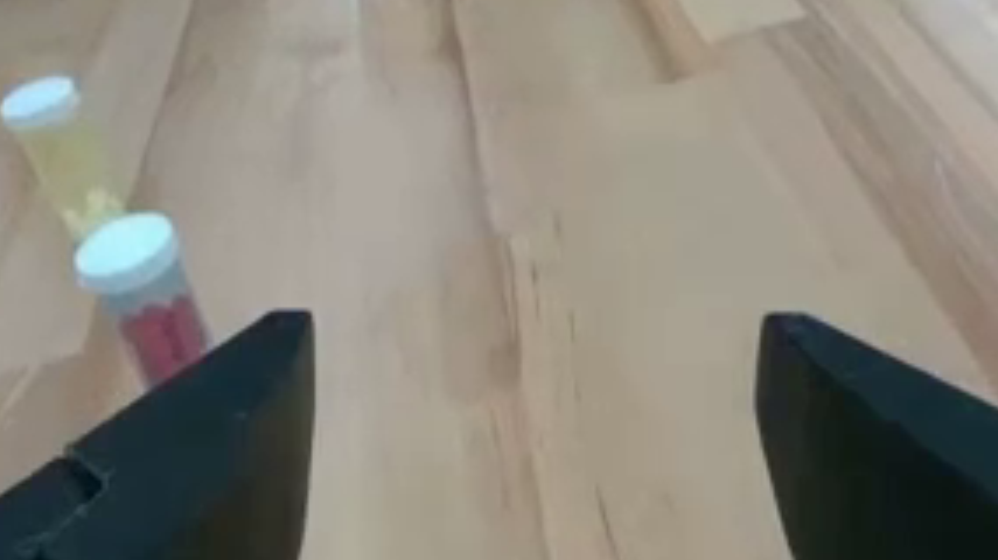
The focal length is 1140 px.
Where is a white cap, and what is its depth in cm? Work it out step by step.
Location: (127, 253)
Endpoints: (80, 270), (176, 238)
Span in pixels = √((176 - 80)² + (270 - 238)²) = 101 px
True span ≈ 2.6 cm
Distance = focal length × true span / span in pixels = 1140 × 2.6 / 101 = 29.3 cm
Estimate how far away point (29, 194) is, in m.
0.467
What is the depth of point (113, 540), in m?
0.062
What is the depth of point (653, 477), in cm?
26.8
